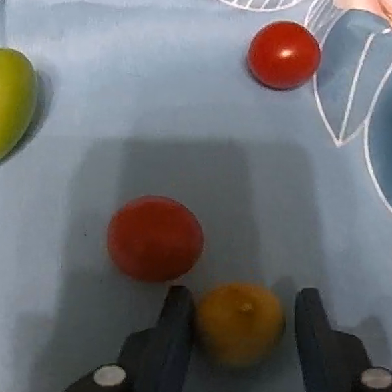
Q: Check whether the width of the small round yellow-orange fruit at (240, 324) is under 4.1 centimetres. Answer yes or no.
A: yes
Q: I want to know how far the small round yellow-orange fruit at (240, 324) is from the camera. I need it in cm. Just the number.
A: 10.7
